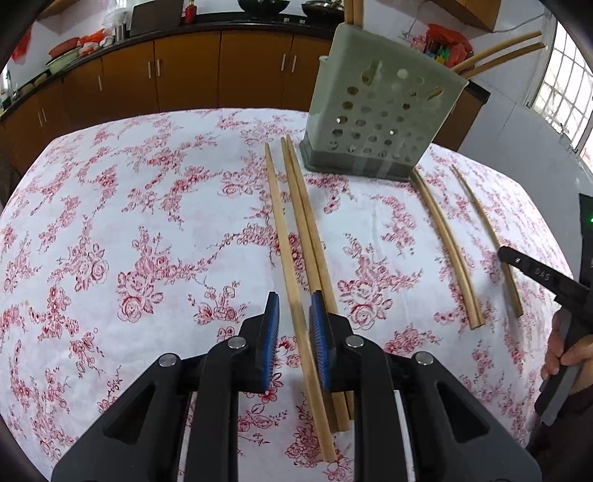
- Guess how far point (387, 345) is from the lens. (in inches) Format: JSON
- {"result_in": 5.0}
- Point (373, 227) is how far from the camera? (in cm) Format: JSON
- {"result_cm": 18.4}
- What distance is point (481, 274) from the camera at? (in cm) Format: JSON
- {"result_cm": 17.8}
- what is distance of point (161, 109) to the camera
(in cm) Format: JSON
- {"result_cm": 103.3}
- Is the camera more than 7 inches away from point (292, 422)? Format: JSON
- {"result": false}
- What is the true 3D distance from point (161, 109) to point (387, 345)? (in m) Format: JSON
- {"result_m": 1.519}
